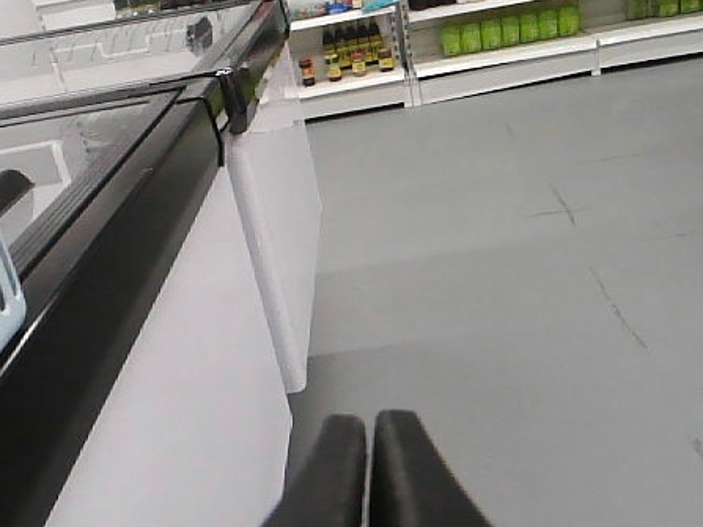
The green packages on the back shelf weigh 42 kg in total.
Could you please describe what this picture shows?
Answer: A store aisle with a grey floor is seen from beside white chest-style cases with black rims, with stocked white shelves in the background and two dark gripper fingers at the bottom.
How far off is the black-rimmed freezer seen at (110, 227) from whoever took this picture, in centimetres? Just the number.
Answer: 56
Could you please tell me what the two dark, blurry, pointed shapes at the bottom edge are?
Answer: Gripper fingers
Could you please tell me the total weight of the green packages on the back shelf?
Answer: The green packages weigh 42 kg in total.
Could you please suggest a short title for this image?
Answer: Gripper's view of a store aisle
